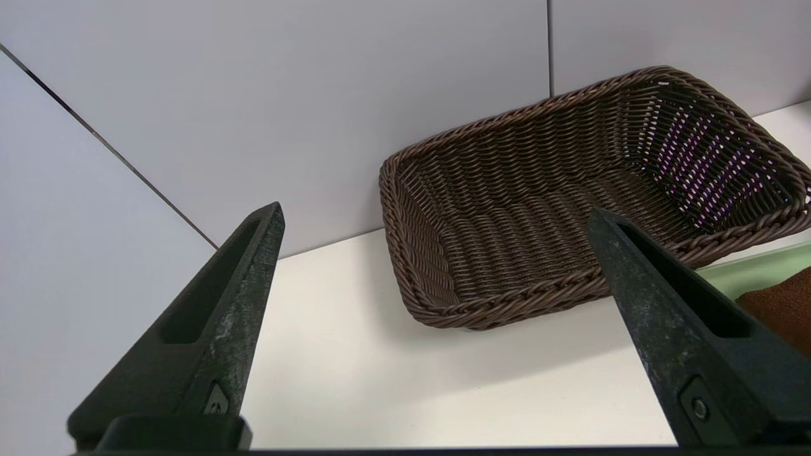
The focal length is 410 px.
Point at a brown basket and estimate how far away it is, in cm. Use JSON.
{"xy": [506, 304], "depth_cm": 27.8}
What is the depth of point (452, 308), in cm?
28.9
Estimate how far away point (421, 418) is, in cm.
34.6
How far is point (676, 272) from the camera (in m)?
0.089
